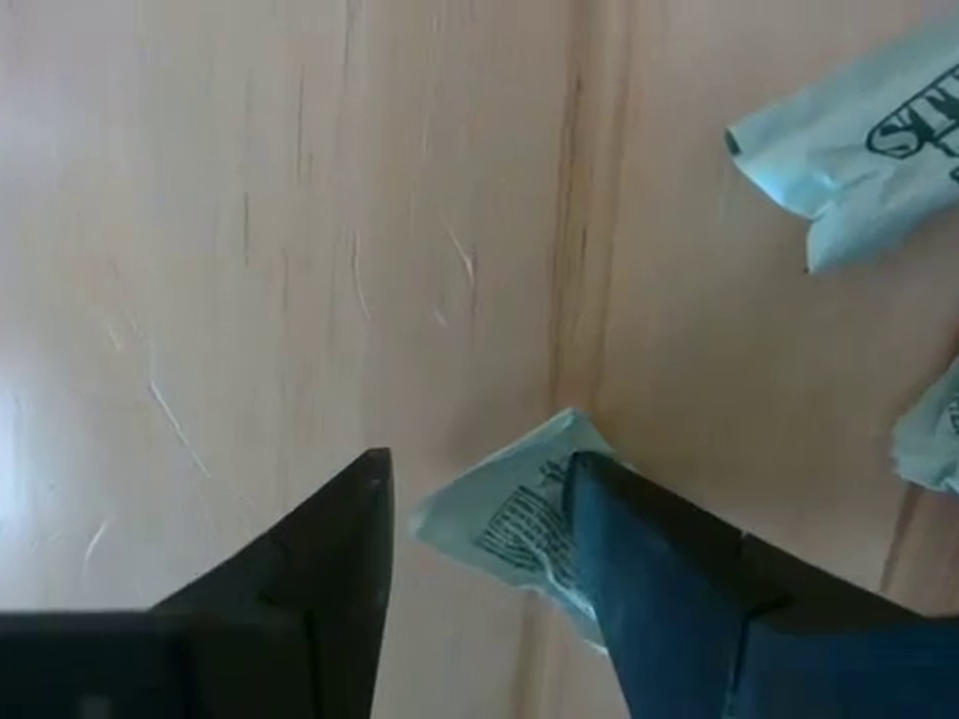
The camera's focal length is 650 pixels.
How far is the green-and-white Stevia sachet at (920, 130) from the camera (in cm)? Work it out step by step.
Actual size ~ 2.1 cm
Edge pixels: (883, 50), (955, 202)
Size in the image = sqrt((955 - 883)**2 + (202 - 50)**2) = 168 px
Distance from the camera = focal length * actual size / size in the image = 650 * 2.1 / 168 = 8.1 cm
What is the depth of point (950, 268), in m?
0.086
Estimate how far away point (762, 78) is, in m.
0.086
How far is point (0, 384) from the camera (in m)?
0.131
